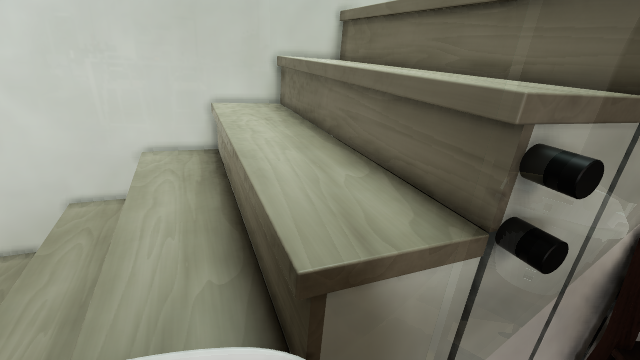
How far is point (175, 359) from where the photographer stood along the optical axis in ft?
0.645

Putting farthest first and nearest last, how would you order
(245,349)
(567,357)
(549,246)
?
(567,357) > (549,246) > (245,349)

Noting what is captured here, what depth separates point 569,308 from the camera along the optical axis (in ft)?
2.188

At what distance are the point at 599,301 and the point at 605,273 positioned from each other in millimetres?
100

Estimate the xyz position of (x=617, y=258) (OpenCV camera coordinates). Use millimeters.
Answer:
(637, 168, 664)

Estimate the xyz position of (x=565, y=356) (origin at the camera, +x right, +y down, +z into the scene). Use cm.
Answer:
(61.4, 44.1, 77.6)

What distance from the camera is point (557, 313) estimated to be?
0.652m

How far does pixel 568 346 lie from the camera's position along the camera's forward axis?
0.756m

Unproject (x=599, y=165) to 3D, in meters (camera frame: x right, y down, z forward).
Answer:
(0.320, -0.017, 0.355)

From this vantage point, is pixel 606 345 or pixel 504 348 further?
pixel 606 345

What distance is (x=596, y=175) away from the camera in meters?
0.361

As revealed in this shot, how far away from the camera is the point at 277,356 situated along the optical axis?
8.09 inches

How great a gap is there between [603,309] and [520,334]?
0.315 m

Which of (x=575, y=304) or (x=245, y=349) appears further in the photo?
(x=575, y=304)

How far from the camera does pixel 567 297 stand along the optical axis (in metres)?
0.640

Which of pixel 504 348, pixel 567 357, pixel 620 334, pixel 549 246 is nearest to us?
pixel 549 246

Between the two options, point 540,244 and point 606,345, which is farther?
point 606,345

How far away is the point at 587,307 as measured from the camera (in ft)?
2.315

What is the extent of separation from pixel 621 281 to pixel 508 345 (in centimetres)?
36.0

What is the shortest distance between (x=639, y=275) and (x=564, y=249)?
0.438 meters

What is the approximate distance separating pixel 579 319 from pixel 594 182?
54.7 cm

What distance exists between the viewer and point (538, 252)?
15.66 inches

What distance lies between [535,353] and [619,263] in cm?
26.9
